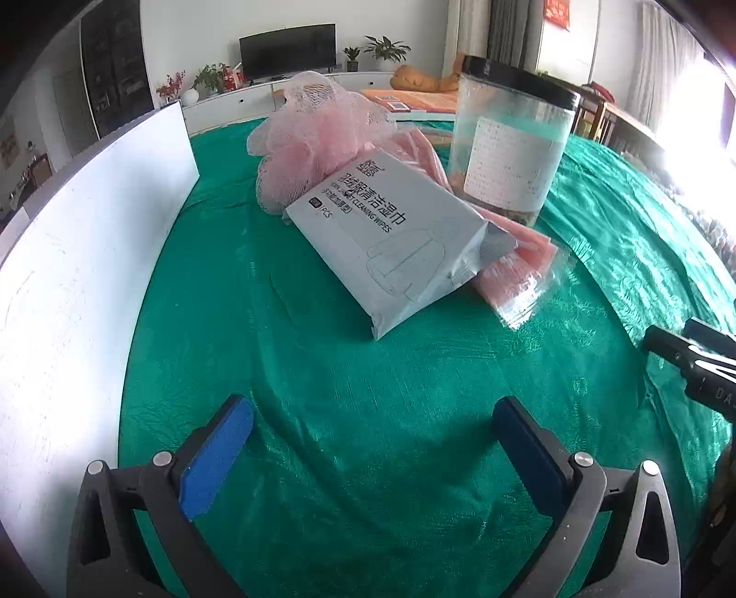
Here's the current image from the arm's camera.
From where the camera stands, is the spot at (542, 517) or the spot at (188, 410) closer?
spot at (542, 517)
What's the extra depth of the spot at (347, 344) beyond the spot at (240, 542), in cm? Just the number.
4.9
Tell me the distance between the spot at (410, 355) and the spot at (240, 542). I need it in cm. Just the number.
9.8
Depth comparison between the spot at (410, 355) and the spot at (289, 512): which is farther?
spot at (410, 355)
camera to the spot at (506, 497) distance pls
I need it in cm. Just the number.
7.9
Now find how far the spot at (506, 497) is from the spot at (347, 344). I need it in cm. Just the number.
8.8
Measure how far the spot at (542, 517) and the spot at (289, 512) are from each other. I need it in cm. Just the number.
9.2
